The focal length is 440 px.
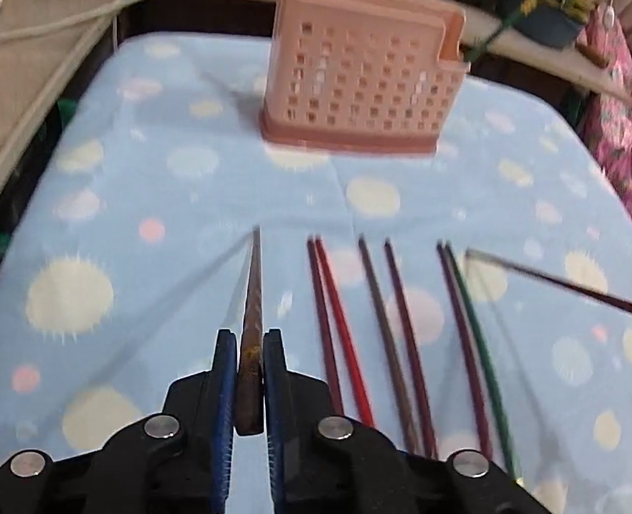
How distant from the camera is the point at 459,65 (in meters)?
0.365

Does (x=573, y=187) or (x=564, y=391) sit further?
(x=573, y=187)

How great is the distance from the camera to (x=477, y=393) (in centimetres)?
28.0

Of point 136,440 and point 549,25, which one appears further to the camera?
point 549,25

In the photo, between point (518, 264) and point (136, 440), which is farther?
point (518, 264)

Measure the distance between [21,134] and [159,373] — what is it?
0.645 ft

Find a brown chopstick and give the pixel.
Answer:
[252,307]

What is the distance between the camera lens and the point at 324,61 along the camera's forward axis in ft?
1.112

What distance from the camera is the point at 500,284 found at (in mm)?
348

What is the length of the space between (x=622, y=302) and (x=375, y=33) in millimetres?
357

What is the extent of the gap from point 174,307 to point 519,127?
1.666ft

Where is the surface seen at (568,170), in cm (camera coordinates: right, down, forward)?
(33.7, -10.5, 50.2)

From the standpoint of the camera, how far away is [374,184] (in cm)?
38.9

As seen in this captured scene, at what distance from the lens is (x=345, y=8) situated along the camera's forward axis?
297 millimetres

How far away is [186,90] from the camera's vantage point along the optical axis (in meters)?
0.420

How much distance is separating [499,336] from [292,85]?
26.6 cm

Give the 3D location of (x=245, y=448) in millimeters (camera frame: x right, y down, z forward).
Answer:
(-37, 109, 229)

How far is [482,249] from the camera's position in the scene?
369 millimetres

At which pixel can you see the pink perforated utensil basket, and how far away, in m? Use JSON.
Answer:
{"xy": [359, 86], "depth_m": 0.359}
